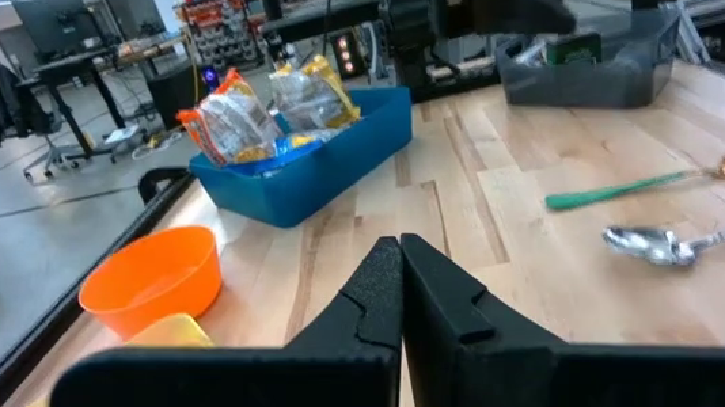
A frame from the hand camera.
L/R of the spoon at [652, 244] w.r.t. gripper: right
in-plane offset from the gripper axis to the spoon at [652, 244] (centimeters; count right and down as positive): 18.6, 8.6
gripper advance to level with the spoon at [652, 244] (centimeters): 16.0
